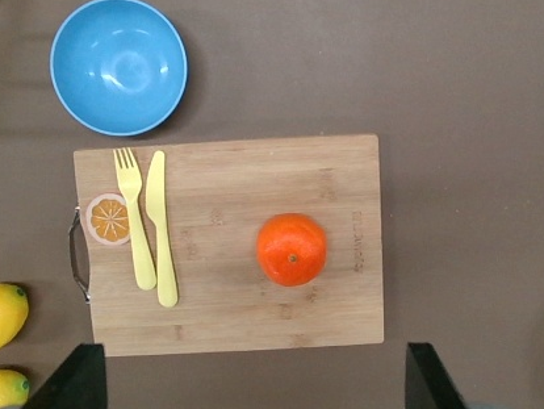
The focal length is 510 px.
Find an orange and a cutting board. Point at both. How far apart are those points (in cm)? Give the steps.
Orange: pixel (289, 241), depth ≈ 50.4 cm
Cutting board: pixel (225, 186), depth ≈ 55.2 cm
Offset in the image plane ≈ 8.7 cm
Depth offset = 55.2 − 50.4 = 4.8 cm
Distance = √(offset in the image plane² + depth offset²) = √(8.7² + 4.8²) = 9.9 cm
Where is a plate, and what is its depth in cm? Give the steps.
Pixel: (120, 67)
Opposite edges: (50, 65), (187, 65)
Span in the image = 187 − 50 = 137 px
Actual span ≈ 13.2 cm
Distance from the camera = focal length × actual span ÷ span in the image = 510 × 13.2 ÷ 137 = 49.1 cm
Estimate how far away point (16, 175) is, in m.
0.563
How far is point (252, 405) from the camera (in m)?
0.598
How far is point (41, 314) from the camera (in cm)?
58.4
